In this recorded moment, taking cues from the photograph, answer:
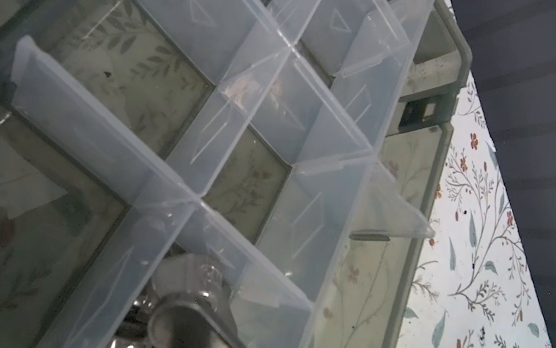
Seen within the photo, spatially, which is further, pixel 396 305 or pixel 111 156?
pixel 396 305

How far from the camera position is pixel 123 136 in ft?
0.322

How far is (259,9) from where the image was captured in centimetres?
13.9

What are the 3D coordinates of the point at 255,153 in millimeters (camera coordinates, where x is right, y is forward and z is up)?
(-14, 204, 11)

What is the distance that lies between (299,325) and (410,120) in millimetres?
181

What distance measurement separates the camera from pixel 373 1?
202 millimetres

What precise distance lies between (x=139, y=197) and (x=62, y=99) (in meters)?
0.050

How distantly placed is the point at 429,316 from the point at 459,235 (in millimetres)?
82

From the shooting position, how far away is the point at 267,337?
147 mm

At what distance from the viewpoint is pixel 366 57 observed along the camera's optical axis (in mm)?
228

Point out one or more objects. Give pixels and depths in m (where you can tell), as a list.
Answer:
- silver screw (190, 293)
- corner container (84, 337): 0.099 m
- containers (95, 132): 0.105 m

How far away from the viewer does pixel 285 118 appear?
0.601ft

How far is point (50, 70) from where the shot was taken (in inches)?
3.39

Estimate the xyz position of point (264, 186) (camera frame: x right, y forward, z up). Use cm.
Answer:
(-0.9, 20.7, -0.6)

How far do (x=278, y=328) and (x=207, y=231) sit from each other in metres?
0.049

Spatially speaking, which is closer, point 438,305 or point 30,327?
point 30,327

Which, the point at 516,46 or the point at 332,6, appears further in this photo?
the point at 516,46

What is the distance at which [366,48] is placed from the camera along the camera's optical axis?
0.736 ft
